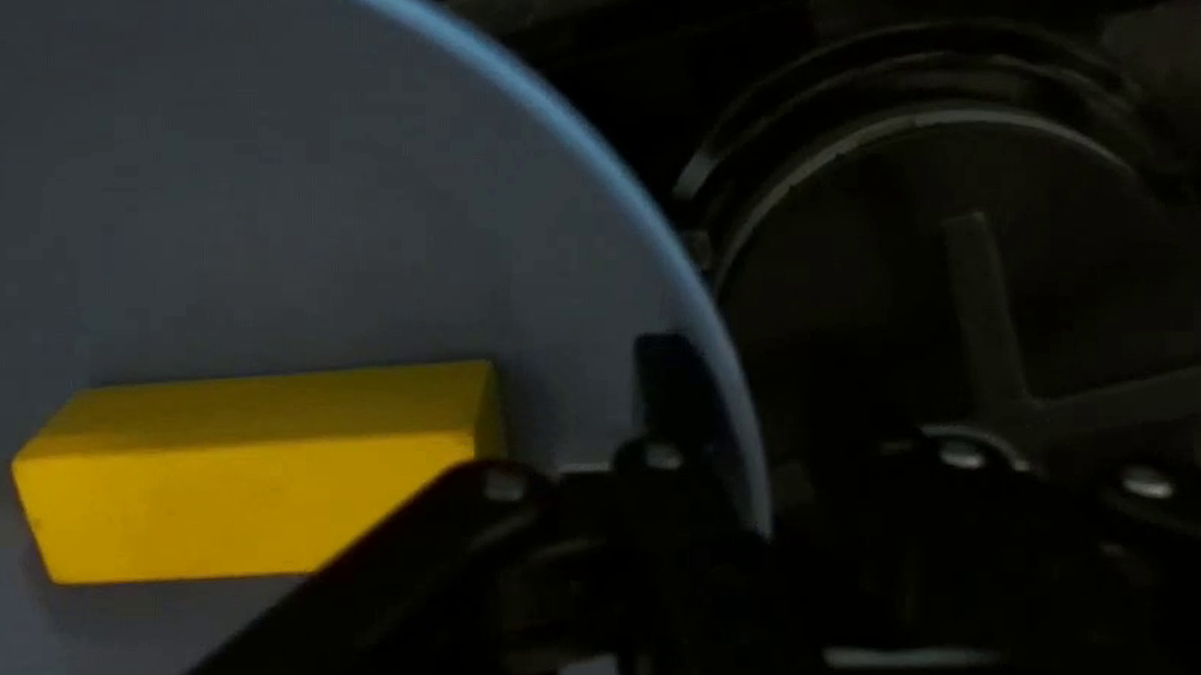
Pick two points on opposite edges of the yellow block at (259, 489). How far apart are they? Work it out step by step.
True size ~ 3.6 cm
Opposite edges: (252, 378), (266, 573)
Apparent size = sqrt((266 - 252)**2 + (573 - 378)**2) = 196 px
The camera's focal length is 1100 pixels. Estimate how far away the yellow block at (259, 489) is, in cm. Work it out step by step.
Depth = focal length * true size / apparent size = 1100 * 3.6 / 196 = 20.2 cm
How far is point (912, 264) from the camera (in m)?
0.23
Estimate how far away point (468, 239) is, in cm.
18.9
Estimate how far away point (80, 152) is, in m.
0.18
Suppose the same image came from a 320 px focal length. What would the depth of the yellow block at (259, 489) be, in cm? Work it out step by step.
Depth = focal length * true size / apparent size = 320 * 3.6 / 196 = 5.9 cm
